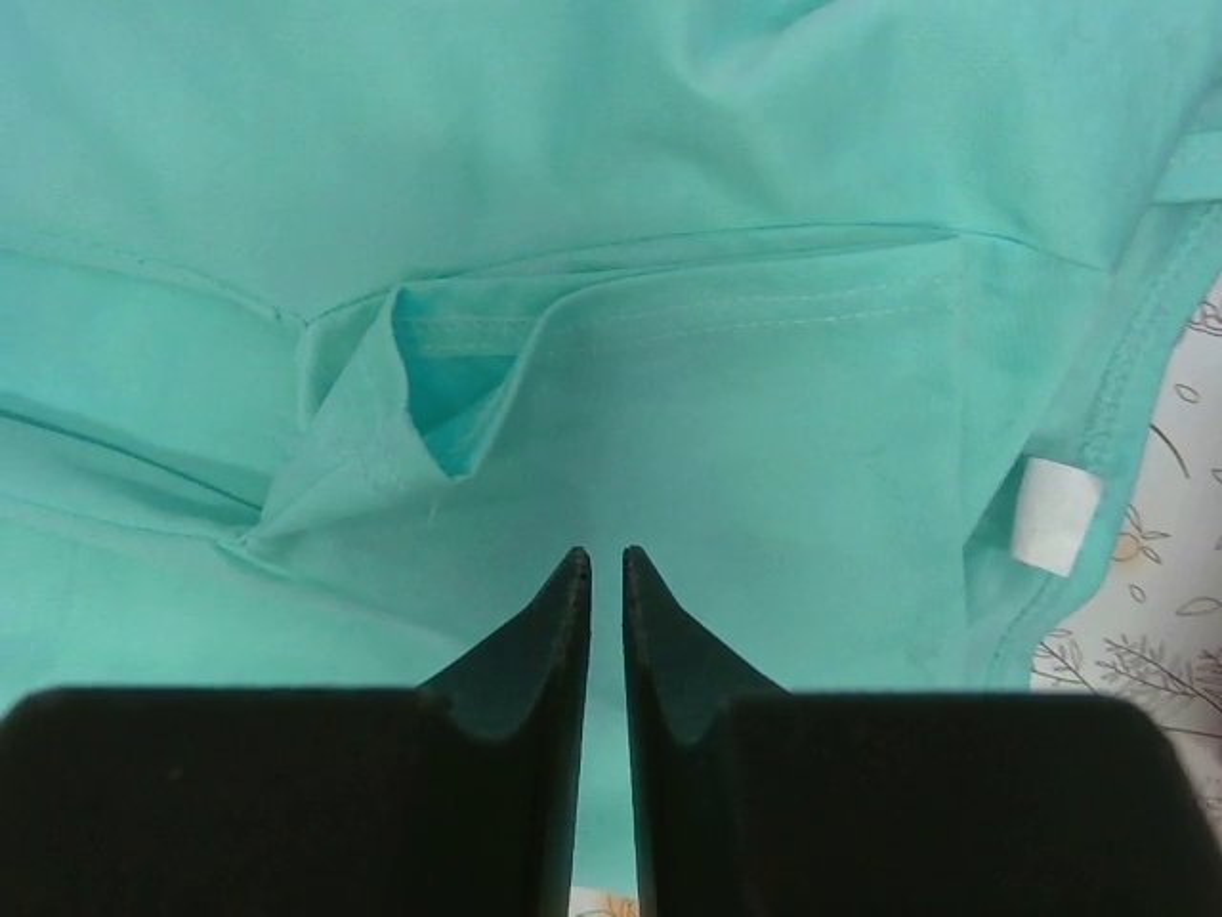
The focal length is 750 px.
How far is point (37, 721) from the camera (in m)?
0.033
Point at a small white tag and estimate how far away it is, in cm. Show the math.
Pixel: (1058, 495)
Edges: (1038, 569), (1068, 466)
Span in the image = sqrt((1068 - 1038)^2 + (569 - 466)^2) = 107 px
True span ≈ 2.5 cm
Depth = focal length * true span / span in the image = 750 * 2.5 / 107 = 17.5 cm
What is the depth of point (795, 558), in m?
0.195
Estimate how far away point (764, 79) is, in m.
0.165
